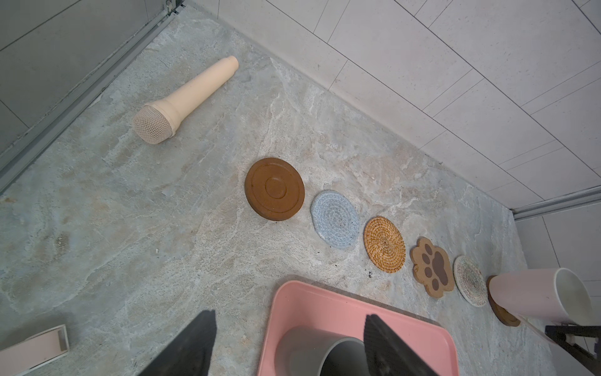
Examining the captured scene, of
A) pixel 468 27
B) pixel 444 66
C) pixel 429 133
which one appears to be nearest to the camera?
pixel 468 27

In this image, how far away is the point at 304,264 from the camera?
345 mm

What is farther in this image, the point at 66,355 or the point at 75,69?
the point at 75,69

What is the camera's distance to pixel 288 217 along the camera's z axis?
35.5cm

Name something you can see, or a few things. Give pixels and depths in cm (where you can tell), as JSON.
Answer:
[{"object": "cream woven coaster", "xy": [470, 280], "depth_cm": 48.6}, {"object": "pink cup", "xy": [536, 295], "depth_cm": 36.8}, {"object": "pale tape dispenser", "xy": [36, 345]}]

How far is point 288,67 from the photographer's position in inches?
19.94

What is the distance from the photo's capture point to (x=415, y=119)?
22.77 inches

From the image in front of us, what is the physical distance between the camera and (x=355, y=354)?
9.06 inches

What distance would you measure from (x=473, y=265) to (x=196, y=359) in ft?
2.157

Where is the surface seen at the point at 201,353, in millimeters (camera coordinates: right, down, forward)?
(-33, 53, 76)

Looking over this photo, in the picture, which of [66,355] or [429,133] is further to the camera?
[429,133]

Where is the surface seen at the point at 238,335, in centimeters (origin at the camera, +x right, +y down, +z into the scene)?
(-7.0, 16.8, 27.4)

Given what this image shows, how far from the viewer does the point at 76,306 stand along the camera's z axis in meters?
0.224

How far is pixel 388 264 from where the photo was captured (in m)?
0.413

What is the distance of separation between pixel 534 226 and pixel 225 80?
3.485 ft

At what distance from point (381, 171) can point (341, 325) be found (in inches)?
13.11

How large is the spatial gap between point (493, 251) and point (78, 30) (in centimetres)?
97.4

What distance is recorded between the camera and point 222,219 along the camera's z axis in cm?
31.8
